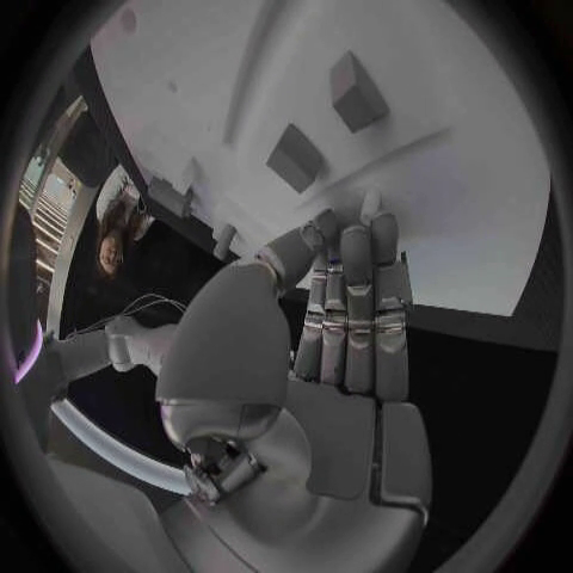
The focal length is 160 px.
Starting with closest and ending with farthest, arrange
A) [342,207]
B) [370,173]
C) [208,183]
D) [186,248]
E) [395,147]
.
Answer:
[395,147] → [370,173] → [342,207] → [208,183] → [186,248]

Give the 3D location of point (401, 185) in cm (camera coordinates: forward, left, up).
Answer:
(6.6, -6.0, 4.4)

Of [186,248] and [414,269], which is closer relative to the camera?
[414,269]

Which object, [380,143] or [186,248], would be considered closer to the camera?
[380,143]

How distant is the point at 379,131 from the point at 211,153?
122 mm

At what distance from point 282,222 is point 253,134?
0.082 meters

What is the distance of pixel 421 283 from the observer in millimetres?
126

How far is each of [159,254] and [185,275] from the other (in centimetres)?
13.7

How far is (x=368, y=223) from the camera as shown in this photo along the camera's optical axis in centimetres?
7.8

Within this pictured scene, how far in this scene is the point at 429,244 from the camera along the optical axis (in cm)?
8.5

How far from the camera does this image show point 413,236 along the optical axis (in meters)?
0.089

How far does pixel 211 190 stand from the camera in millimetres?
162

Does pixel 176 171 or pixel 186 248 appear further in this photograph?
pixel 186 248

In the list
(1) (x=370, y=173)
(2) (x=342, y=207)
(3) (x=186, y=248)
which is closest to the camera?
(1) (x=370, y=173)

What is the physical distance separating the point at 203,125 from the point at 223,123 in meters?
0.022

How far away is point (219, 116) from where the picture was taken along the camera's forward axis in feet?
0.223

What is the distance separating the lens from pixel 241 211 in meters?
0.169

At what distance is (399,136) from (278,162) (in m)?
0.052

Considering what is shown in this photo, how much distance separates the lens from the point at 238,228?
0.627 ft

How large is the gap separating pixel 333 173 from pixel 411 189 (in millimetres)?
43

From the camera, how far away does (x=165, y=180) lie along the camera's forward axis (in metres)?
0.159

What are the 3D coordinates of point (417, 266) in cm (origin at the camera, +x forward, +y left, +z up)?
(11.1, -11.1, 1.5)

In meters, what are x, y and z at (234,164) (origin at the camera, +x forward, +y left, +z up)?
(0.109, 0.042, 0.079)
